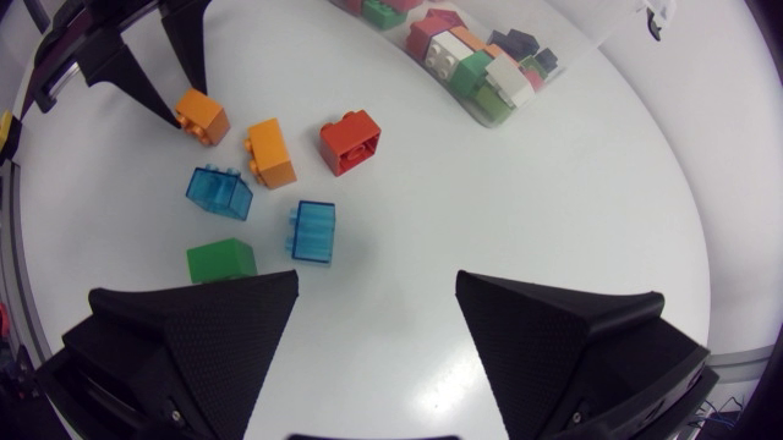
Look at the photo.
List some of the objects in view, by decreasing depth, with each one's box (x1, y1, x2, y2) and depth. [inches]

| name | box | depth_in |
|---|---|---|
| green toy block | [362, 0, 407, 31] | 8.1 |
| green toy block | [449, 50, 492, 98] | 7.4 |
| green toy block | [473, 82, 513, 122] | 7.4 |
| red toy block | [406, 17, 453, 61] | 7.4 |
| white toy block | [425, 32, 473, 81] | 7.4 |
| orange toy block | [450, 26, 486, 51] | 6.4 |
| white toy block | [486, 56, 535, 108] | 6.3 |
| clear plastic container | [330, 0, 645, 127] | 6.1 |
| red toy block | [426, 9, 466, 27] | 6.1 |
| red toy block | [319, 110, 380, 176] | 6.1 |
| orange toy block | [243, 119, 297, 189] | 5.7 |
| orange toy block | [175, 89, 230, 145] | 5.6 |
| translucent blue toy block | [286, 200, 336, 264] | 5.5 |
| translucent blue toy block | [186, 165, 253, 220] | 5.4 |
| green toy block | [186, 238, 258, 284] | 5.0 |

